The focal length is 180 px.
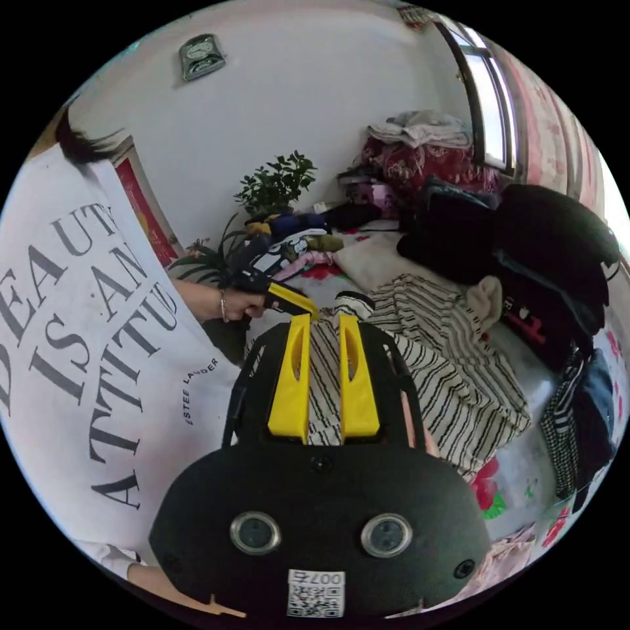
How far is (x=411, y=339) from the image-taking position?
0.398 m

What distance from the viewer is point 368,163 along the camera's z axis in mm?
1012

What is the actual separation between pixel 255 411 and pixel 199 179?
1.712 metres

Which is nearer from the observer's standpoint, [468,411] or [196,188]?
[468,411]

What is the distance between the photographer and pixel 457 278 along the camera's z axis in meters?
0.471

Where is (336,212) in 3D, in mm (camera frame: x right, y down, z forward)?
(135, -676, 1041)

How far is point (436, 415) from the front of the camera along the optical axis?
0.290 metres

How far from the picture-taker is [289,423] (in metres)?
0.060

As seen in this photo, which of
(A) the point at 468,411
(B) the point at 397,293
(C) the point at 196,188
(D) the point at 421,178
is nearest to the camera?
(A) the point at 468,411

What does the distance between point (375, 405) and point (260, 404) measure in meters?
0.045

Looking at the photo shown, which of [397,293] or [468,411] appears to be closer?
[468,411]

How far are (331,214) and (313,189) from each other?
383 millimetres

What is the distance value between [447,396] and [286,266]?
663 millimetres

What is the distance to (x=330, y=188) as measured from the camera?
1.218m

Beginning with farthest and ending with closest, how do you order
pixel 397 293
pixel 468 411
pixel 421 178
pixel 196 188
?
pixel 196 188 > pixel 421 178 > pixel 397 293 > pixel 468 411

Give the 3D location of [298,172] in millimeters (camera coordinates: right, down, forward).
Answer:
(-86, -765, 774)

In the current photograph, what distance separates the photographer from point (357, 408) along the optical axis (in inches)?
2.50

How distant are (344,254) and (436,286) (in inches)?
14.22

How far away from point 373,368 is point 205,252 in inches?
60.42

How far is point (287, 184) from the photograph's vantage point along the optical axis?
833 millimetres

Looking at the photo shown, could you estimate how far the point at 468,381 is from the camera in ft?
1.072

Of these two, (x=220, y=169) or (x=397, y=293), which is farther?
(x=220, y=169)

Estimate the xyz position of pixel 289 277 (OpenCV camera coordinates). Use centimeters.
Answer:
(-10.5, -17.2, 73.0)
